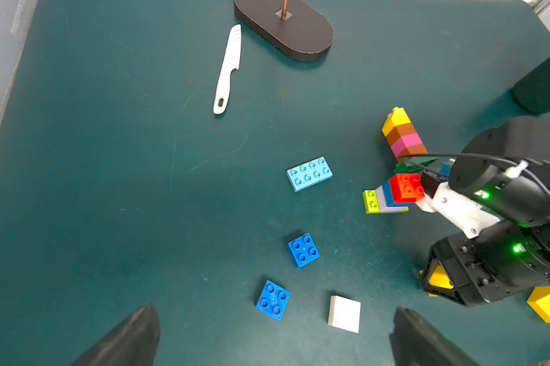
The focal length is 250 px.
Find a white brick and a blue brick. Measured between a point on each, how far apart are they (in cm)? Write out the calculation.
White brick: at (344, 314), depth ≈ 29.6 cm
Blue brick: at (303, 249), depth ≈ 31.8 cm
Difference in the image plane ≈ 8.2 cm
Depth difference = 31.8 − 29.6 = 2.2 cm
Straight-line distance = √(difference in the image plane² + depth difference²) = √(8.2² + 2.2²) = 8.5 cm
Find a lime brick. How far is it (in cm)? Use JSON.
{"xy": [370, 200], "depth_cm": 36.4}
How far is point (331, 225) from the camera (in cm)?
35.1
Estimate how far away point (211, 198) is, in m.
0.345
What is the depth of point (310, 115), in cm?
41.7
